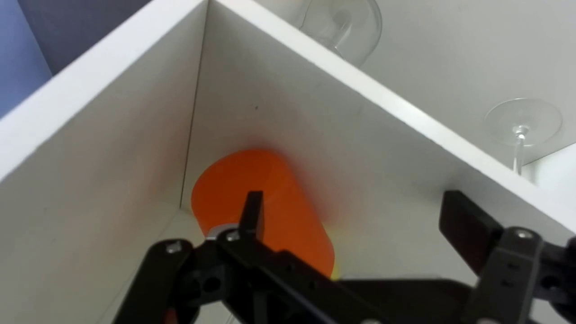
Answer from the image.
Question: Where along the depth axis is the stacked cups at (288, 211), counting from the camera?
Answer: 188 mm, roughly.

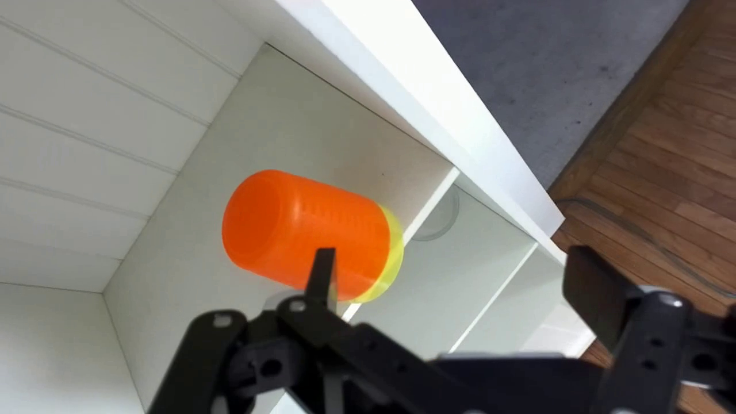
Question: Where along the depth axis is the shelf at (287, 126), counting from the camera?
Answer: 402 mm, roughly.

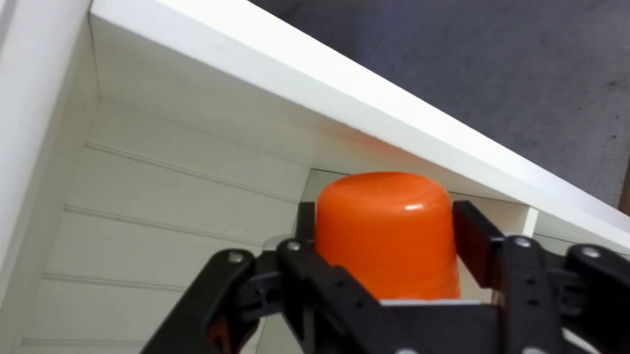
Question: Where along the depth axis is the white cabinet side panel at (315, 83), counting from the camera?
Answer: 137 mm, roughly.

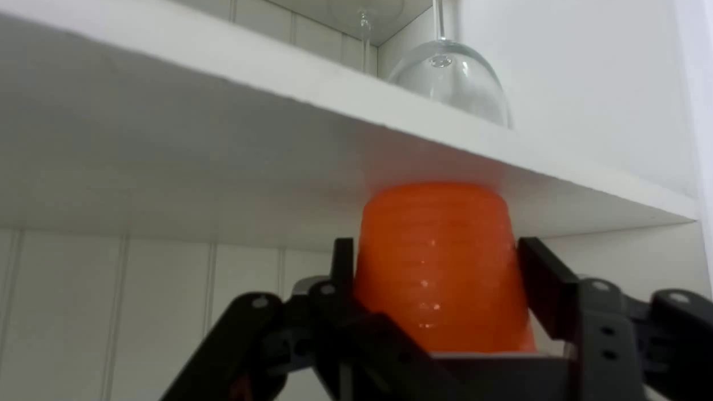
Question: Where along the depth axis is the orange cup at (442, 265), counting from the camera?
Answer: 135 mm, roughly.

